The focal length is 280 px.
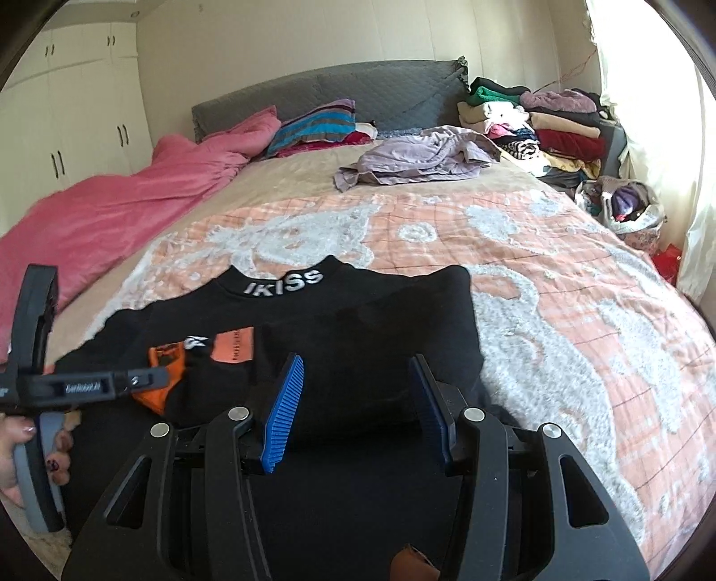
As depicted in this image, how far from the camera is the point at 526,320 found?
23.0cm

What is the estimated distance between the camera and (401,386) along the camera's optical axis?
16.8 cm

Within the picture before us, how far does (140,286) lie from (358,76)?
192.0cm

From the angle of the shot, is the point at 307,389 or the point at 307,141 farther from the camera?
the point at 307,141

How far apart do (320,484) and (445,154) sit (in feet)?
2.633

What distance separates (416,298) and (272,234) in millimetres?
321

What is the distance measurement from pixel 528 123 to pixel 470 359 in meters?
1.652

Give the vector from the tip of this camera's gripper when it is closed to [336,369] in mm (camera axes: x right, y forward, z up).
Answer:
(-15, 67, -19)

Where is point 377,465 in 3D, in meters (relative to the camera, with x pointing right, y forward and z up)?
(0.013, 0.144, -0.105)

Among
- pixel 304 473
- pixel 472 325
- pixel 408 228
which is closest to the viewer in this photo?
pixel 304 473

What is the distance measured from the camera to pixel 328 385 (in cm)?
18.5

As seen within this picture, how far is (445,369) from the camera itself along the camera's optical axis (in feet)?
0.560

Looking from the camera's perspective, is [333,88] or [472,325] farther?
[333,88]

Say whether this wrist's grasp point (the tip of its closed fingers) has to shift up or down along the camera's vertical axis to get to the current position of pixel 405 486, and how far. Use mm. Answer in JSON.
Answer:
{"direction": "down", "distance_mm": 76}

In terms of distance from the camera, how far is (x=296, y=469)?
14.5 centimetres

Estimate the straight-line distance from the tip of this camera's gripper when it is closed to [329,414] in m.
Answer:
0.056

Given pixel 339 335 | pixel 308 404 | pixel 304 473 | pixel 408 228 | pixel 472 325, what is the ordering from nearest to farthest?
pixel 304 473, pixel 308 404, pixel 472 325, pixel 339 335, pixel 408 228

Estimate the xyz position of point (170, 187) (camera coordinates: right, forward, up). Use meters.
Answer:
(-0.647, 0.750, 0.369)

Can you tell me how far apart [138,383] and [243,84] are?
246.1 centimetres

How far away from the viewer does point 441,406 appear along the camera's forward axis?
3.13 inches

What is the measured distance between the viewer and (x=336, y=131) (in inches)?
56.24

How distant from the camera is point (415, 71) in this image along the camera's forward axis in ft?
4.647

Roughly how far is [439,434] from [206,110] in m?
2.537

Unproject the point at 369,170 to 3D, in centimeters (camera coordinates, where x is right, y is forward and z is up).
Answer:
(3.6, 67.2, 32.4)

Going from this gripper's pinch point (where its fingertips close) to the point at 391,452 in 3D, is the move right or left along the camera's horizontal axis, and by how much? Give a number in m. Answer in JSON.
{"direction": "right", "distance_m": 0.021}

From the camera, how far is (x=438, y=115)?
1560mm

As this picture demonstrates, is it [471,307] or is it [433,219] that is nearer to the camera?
[471,307]
